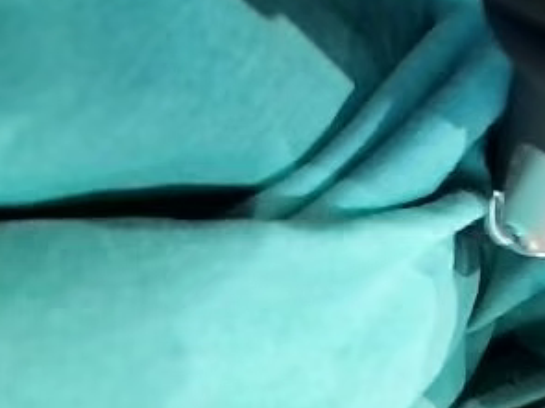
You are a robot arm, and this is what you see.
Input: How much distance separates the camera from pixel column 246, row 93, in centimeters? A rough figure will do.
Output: 8
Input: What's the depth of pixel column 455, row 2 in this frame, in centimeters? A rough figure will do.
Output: 8
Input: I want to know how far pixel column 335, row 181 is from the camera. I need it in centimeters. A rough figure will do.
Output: 8
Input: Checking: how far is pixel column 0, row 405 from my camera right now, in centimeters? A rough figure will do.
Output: 8
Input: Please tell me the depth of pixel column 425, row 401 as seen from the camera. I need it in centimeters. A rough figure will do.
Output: 12
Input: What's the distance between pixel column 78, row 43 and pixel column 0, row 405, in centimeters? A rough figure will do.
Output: 5
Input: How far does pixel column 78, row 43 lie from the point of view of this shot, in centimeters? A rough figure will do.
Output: 8
